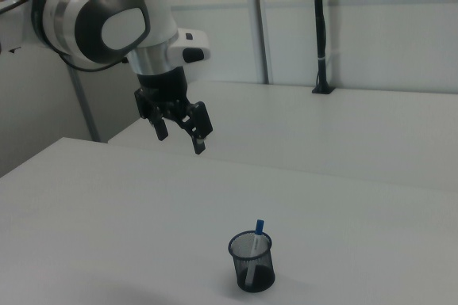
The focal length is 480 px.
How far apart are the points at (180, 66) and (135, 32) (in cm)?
13.3
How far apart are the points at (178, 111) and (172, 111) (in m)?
0.01
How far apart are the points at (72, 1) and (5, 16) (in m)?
0.10
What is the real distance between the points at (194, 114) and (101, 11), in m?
0.23
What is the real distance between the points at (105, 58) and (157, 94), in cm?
13.9
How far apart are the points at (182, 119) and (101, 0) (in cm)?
25.5
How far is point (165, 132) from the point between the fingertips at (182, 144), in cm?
4.6
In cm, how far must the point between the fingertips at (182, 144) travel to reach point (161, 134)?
4.6
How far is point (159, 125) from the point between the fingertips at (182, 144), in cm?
5.4
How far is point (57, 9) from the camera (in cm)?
63.0
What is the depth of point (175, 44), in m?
0.73
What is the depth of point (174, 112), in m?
0.82
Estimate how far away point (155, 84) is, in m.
0.76
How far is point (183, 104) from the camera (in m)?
0.81
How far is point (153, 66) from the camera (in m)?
0.73
